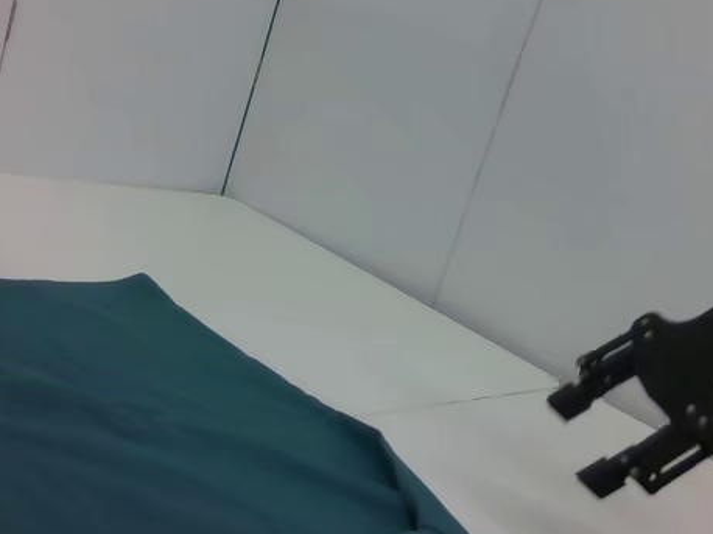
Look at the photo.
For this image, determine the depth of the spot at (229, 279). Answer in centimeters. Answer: 96.4 cm
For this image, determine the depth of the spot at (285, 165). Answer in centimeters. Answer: 126.4 cm
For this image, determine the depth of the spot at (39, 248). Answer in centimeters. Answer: 86.8 cm
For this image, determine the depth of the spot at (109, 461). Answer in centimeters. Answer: 54.9 cm
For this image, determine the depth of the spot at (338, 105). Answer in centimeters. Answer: 119.6 cm
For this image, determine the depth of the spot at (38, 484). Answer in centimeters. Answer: 50.4 cm
